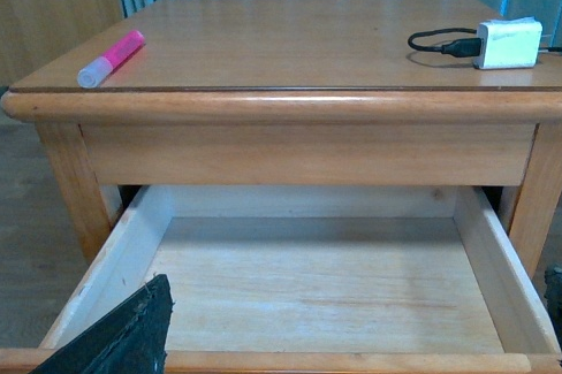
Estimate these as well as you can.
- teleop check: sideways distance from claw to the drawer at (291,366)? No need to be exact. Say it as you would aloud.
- two centimetres to the left
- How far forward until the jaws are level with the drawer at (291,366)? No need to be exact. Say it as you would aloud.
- nine centimetres
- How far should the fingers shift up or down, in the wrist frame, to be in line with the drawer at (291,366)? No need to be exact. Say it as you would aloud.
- fifteen centimetres down
